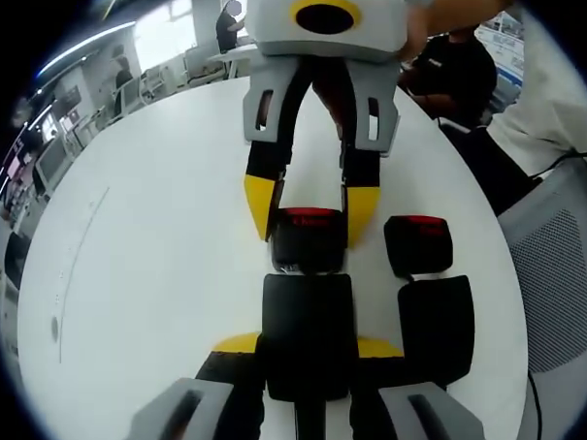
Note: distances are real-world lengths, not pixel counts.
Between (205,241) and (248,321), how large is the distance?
0.246 feet

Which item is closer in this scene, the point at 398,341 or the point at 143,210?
the point at 398,341

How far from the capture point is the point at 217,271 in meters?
0.14

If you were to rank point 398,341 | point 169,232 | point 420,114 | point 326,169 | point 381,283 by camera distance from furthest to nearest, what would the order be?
1. point 420,114
2. point 326,169
3. point 169,232
4. point 381,283
5. point 398,341

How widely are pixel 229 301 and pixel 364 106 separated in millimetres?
156

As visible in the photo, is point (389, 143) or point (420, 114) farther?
point (420, 114)

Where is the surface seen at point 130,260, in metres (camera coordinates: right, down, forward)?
(-0.158, 0.034, 0.150)

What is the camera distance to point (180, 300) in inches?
5.09

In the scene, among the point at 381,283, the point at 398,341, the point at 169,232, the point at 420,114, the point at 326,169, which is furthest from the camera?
the point at 420,114

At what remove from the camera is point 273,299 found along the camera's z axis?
0.360 feet

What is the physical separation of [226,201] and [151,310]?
4.62 inches

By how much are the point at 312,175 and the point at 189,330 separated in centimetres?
17.3

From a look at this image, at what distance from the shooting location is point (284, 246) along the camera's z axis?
0.430 ft

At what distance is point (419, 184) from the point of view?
0.641 ft

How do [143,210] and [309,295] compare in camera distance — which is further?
[143,210]

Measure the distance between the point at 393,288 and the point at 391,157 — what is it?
162 millimetres

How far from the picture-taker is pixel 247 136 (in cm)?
12.5

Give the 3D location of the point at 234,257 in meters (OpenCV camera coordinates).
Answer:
(-0.045, 0.028, 0.150)

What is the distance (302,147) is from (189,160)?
0.14 metres

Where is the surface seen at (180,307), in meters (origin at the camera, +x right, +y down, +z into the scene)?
(-0.084, 0.062, 0.126)

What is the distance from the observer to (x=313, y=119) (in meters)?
0.28

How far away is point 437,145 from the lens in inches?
9.87

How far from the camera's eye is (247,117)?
4.83 inches
